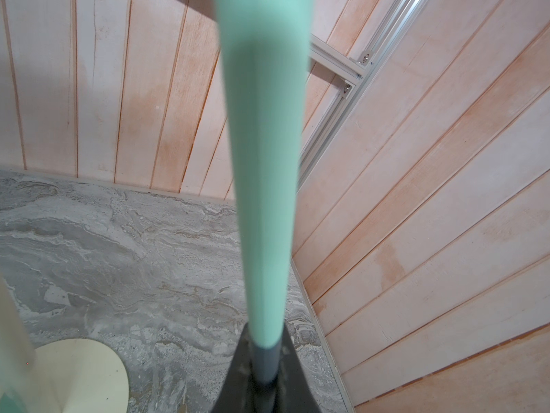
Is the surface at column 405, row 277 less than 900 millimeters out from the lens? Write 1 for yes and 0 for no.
1
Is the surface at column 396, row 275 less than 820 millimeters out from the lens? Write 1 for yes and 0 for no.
1
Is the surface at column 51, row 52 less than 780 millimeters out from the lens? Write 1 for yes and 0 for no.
1
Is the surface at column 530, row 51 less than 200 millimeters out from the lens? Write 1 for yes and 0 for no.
0
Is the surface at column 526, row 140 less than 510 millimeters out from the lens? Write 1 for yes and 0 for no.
1
